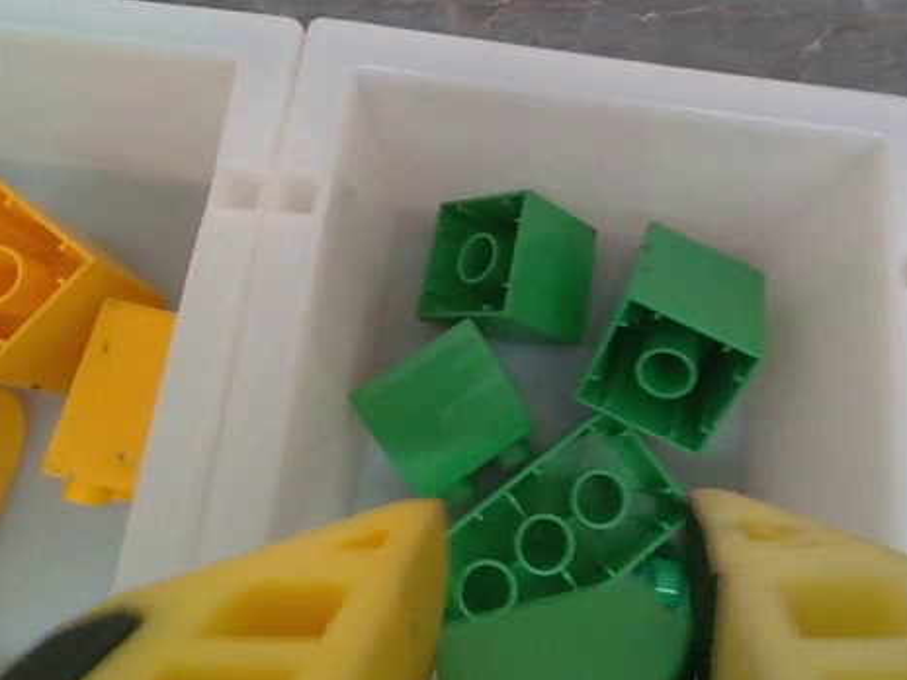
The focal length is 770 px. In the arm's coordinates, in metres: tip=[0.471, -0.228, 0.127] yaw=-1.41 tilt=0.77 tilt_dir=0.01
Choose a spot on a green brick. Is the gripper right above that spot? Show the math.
Green brick: pixel (561, 665)
Where the gripper would land: (514, 515)
Error right in the image ≈ 0.000 m
Error up in the image ≈ -0.014 m
Image right, in the arm's axes = (cos(yaw), sin(yaw)) = (cos(-1.41), sin(-1.41)) = (0.160, -0.987)
Image up, in the arm's axes = (-sin(yaw), cos(yaw)) = (0.987, 0.160)
Move = error right · image right + error up · image up = 0.000 · (0.160, -0.987) + (-0.014) · (0.987, 0.160) = (-0.014, -0.002) m
Target = tip + move = (0.471, -0.228) + (-0.014, -0.002) = (0.457, -0.230) m
Distance to move = √((-0.014)² + (-0.002)²) = 0.014 m
Lined up (within 0.02 m)? 0.014 < 0.02, so yes
